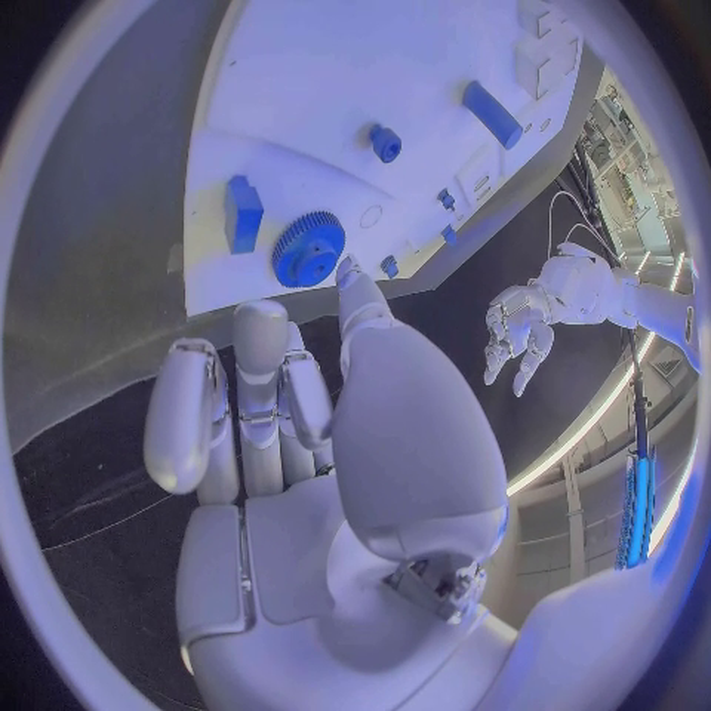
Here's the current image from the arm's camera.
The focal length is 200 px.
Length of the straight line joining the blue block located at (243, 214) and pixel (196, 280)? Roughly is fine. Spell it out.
Seven centimetres.
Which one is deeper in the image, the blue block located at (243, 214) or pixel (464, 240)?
Pixel (464, 240).
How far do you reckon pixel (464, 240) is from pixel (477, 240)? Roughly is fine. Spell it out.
Fourteen centimetres.
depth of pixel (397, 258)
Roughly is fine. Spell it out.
Twenty-eight centimetres.
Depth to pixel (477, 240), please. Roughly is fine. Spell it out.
Forty-seven centimetres.
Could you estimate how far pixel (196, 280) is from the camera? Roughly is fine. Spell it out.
Ten centimetres.
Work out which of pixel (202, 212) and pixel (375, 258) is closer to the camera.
Pixel (202, 212).
